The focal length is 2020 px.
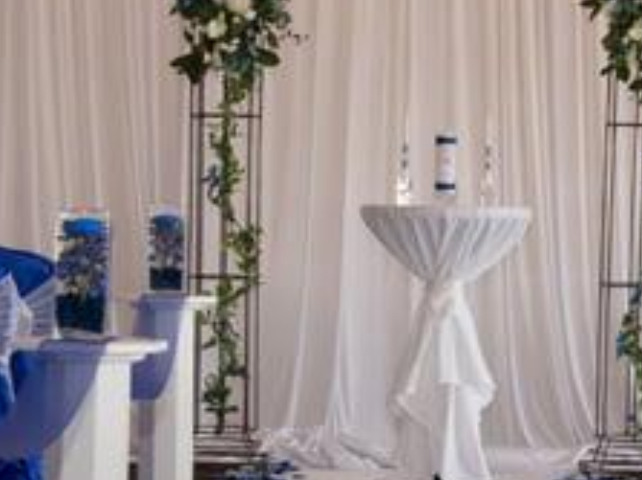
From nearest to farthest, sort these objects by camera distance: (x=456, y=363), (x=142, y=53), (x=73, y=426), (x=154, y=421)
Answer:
(x=73, y=426) < (x=154, y=421) < (x=456, y=363) < (x=142, y=53)

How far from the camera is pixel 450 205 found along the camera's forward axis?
24.3 feet

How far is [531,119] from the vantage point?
9012mm

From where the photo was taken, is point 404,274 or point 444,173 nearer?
point 444,173

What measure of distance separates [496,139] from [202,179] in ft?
4.99

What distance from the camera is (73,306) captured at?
4.14 m

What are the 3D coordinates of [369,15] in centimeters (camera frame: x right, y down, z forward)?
(22, -100, 900)

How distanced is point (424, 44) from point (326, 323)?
4.35ft

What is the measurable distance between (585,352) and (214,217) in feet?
5.80

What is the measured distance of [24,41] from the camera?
8.95 meters

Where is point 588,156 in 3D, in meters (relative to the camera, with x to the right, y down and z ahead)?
(1.20, -0.37, 9.01)

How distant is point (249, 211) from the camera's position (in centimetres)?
857

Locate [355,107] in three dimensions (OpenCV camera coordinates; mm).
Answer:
(155, -588, 8990)

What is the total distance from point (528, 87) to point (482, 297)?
0.96 metres

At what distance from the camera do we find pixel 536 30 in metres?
8.98

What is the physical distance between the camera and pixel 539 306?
9.05 meters

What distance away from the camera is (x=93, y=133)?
8.94 metres

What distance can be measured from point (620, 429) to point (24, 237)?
278cm

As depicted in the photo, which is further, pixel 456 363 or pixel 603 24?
pixel 603 24

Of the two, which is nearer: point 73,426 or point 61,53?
point 73,426

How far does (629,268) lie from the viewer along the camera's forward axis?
8.93 metres

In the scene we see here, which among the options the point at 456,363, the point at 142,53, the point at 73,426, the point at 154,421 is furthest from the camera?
the point at 142,53

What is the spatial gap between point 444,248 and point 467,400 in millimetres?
592
